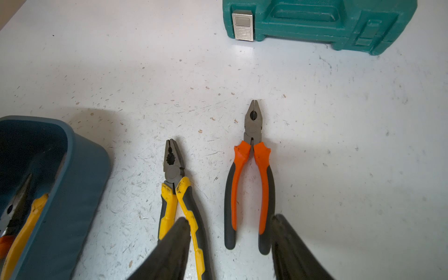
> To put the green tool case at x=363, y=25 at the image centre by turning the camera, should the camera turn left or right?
Right.
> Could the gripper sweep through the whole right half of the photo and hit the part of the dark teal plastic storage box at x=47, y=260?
No.
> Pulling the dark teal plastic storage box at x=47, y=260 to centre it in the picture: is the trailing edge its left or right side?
Left.
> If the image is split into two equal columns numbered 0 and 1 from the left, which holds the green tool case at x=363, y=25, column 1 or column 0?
Column 1.
